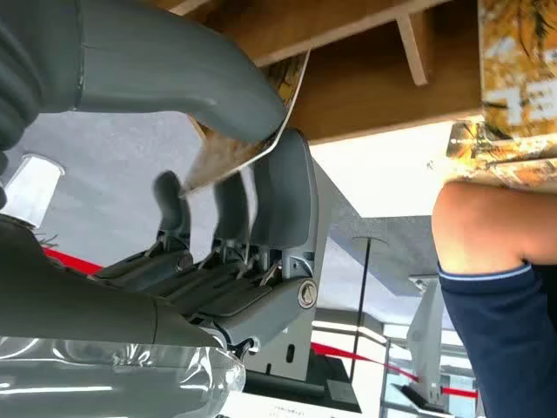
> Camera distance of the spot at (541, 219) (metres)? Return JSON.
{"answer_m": 0.328}
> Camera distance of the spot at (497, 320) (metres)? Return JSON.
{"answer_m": 0.352}
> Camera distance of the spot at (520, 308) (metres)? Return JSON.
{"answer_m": 0.343}
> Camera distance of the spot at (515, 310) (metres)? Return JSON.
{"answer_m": 0.344}
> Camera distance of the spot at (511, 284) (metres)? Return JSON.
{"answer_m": 0.341}
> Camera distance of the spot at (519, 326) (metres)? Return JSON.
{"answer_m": 0.345}
